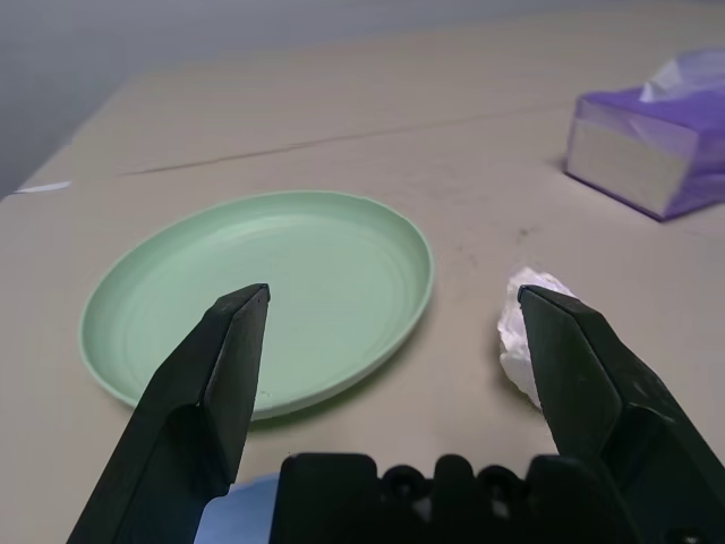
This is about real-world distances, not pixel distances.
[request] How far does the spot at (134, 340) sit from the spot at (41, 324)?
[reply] 8 cm
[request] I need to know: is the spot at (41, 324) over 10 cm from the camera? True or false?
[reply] true
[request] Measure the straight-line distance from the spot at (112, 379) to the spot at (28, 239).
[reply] 24 cm
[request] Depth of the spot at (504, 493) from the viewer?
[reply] 6 cm
